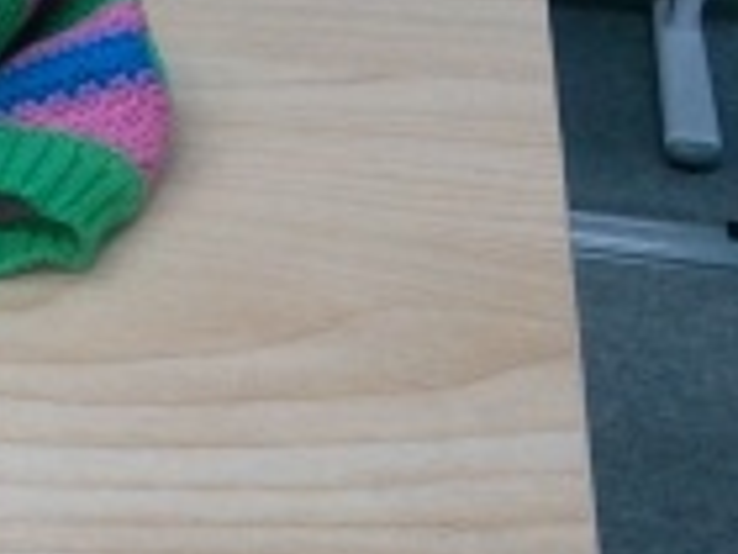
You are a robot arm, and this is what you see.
Question: Point (x=735, y=329) is how far from point (x=65, y=81), in meters? Round it.
Answer: Close to 1.15 meters.

Question: Point (x=318, y=29) is how far from point (x=202, y=240), in meters? Round it.
Answer: Close to 0.11 meters.

Question: Point (x=635, y=414) is how far from point (x=313, y=419), in meters? Round it.
Answer: Close to 1.02 meters.

Question: Where along the depth axis is point (x=735, y=329), counting from the camera, in meters? Round it.
Answer: Around 1.29 meters.

